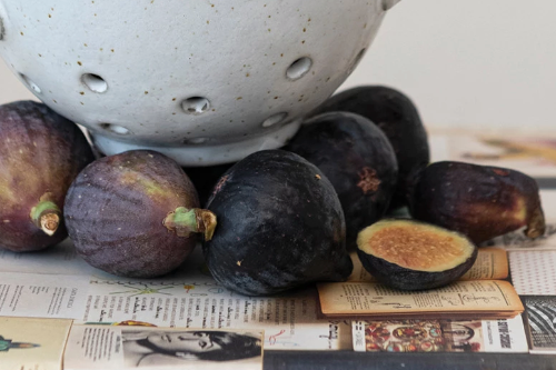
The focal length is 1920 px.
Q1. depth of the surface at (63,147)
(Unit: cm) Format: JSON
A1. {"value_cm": 59.3}

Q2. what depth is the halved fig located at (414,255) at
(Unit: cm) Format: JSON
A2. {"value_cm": 57.6}

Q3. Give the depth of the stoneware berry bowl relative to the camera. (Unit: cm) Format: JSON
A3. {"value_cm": 55.0}

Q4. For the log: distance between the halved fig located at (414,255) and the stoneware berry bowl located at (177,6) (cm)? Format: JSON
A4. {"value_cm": 10.6}

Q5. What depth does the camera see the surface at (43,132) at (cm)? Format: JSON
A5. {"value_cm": 59.5}

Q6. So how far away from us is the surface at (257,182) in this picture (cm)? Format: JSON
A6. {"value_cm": 55.4}

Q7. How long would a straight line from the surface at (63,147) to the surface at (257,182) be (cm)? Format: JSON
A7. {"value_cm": 7.1}

